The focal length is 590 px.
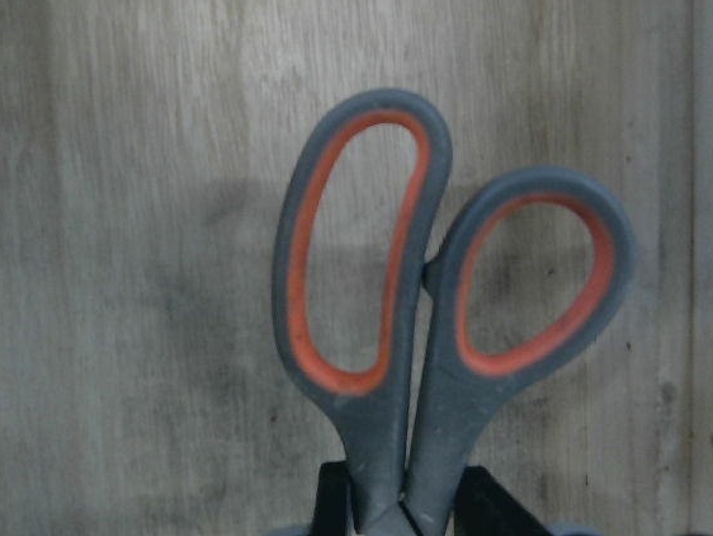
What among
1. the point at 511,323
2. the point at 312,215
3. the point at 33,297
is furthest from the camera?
the point at 511,323

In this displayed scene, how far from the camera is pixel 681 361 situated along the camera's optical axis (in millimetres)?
150

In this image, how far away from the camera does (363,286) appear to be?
0.580 feet

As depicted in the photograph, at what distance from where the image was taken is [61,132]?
0.161 metres

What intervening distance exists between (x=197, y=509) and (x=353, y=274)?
85mm

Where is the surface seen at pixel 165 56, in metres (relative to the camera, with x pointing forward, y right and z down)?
(0.163, -0.052, -0.058)

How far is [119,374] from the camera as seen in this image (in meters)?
0.169

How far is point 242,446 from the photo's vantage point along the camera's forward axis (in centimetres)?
17.6

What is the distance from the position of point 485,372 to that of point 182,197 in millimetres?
96

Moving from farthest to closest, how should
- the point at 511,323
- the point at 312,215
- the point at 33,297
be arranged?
the point at 511,323, the point at 33,297, the point at 312,215

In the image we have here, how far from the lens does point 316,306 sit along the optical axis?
6.89 inches

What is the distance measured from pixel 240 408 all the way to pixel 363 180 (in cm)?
7.7

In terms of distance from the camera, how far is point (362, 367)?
0.179 metres

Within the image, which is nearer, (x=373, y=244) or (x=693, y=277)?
(x=693, y=277)

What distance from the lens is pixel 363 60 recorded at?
0.170m

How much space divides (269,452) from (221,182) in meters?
0.082

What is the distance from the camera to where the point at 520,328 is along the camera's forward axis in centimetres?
18.5

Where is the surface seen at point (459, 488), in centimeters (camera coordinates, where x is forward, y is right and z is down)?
(14.6, 2.6, 5.5)

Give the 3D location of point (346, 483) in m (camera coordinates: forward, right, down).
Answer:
(0.143, -0.002, 0.053)

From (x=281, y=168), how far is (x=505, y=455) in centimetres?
11.5

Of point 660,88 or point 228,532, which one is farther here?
point 228,532

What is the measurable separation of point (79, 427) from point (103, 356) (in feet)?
0.073

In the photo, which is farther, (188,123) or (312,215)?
(188,123)
